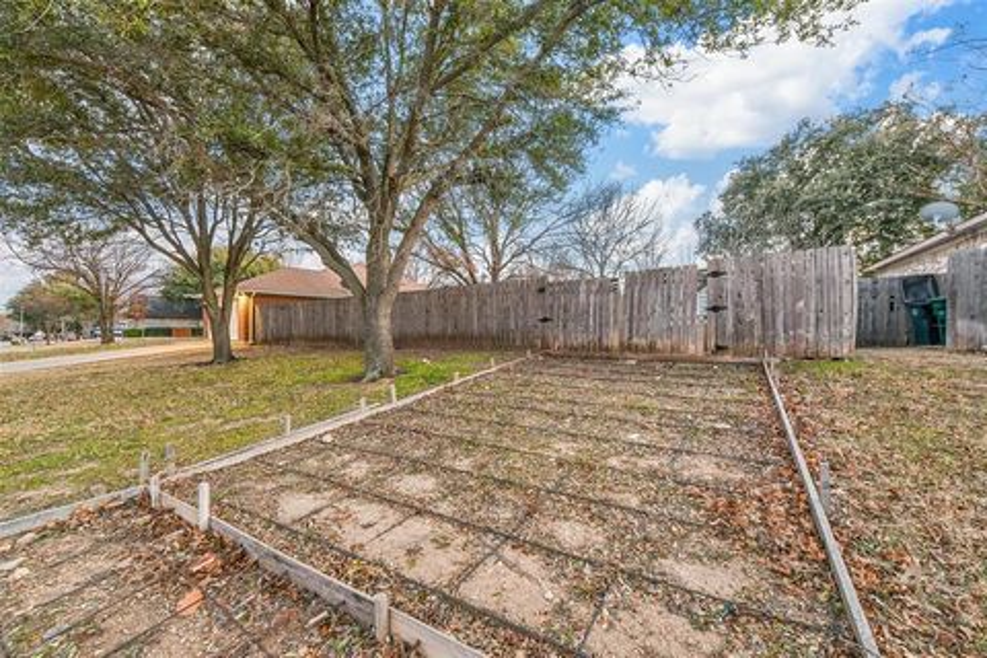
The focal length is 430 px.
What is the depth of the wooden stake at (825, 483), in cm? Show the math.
Endpoints: (825, 459), (826, 513)
Real size: about 29.3 cm
Size in the image = sqrt((826 - 825)^2 + (513 - 459)^2) = 54 px
Depth = focal length * real size / size in the image = 430 * 29.3 / 54 = 233.3 cm
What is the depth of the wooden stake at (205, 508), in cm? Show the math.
Endpoints: (204, 481), (203, 530)
Real size: about 29.8 cm
Size in the image = sqrt((204 - 203)^2 + (530 - 481)^2) = 49 px
Depth = focal length * real size / size in the image = 430 * 29.8 / 49 = 261.5 cm
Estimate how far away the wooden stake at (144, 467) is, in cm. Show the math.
Endpoints: (145, 450), (143, 485)
Real size: about 25.5 cm
Size in the image = sqrt((145 - 143)^2 + (485 - 450)^2) = 35 px
Depth = focal length * real size / size in the image = 430 * 25.5 / 35 = 313.3 cm
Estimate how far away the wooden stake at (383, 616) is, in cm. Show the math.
Endpoints: (382, 592), (382, 641)
Real size: about 19.3 cm
Size in the image = 641 - 592 = 49 px
Depth = focal length * real size / size in the image = 430 * 19.3 / 49 = 169.4 cm
